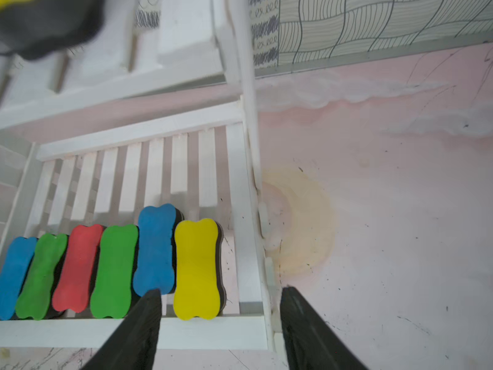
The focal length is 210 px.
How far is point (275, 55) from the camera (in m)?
0.413
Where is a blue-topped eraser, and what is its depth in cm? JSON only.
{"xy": [0, 306], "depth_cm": 19.7}
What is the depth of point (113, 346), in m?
0.063
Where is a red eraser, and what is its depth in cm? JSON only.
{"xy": [72, 290], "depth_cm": 18.4}
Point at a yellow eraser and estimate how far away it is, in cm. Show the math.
Position in the image: (200, 294)
Edge pixels: (176, 269), (220, 268)
Span in pixels = √((220 - 176)² + (269 - 268)²) = 44 px
Actual span ≈ 3.7 cm
Depth = focal length · actual span / span in pixels = 210 · 3.7 / 44 = 17.7 cm
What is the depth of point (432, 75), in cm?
33.3
